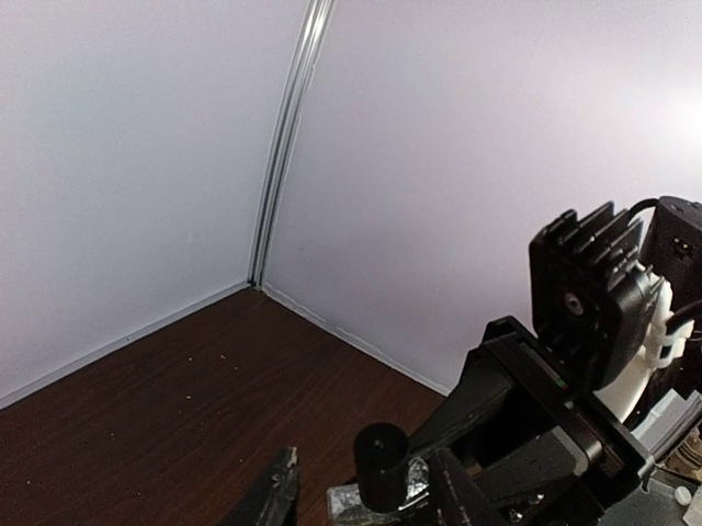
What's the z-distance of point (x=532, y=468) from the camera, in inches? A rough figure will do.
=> ~4 in
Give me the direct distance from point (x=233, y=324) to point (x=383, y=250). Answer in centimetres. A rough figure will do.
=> ~33 cm
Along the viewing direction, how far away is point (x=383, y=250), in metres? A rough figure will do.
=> ~0.72 m
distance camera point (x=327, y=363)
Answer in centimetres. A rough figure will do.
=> ~68 cm
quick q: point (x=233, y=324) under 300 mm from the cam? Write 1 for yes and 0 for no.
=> 0
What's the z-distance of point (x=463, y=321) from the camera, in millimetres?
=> ~677 mm
